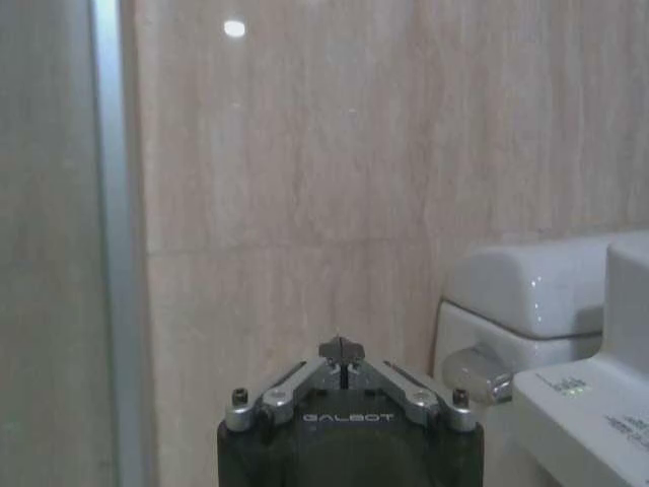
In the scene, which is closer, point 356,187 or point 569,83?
point 356,187

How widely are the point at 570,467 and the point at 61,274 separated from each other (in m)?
0.460

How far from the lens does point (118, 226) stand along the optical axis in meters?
0.302

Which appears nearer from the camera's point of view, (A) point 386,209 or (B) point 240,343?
(B) point 240,343

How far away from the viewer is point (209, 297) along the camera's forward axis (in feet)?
1.138

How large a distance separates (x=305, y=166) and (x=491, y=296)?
223mm

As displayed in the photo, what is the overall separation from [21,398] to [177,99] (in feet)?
1.097

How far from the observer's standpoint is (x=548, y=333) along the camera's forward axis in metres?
0.283

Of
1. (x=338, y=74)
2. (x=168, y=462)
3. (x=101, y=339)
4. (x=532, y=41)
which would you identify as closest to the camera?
(x=101, y=339)

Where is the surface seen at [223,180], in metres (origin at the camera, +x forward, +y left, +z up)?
(0.351, 0.114, 0.056)

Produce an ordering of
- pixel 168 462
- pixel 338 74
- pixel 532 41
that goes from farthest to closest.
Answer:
pixel 532 41, pixel 338 74, pixel 168 462

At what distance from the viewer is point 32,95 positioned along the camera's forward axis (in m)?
0.358

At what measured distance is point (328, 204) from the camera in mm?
381

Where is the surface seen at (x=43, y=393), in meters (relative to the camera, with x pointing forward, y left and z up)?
(0.352, 0.310, -0.115)

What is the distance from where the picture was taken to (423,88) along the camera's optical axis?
0.411 metres

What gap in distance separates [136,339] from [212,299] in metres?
0.076

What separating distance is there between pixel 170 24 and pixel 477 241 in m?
0.408

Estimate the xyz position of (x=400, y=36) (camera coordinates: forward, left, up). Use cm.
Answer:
(40.2, -8.6, 19.7)

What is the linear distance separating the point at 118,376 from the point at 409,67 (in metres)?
0.410

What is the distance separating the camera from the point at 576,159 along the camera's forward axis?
1.576 feet

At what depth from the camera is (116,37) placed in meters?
0.306

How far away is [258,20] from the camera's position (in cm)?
35.9

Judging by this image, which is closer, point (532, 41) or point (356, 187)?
point (356, 187)
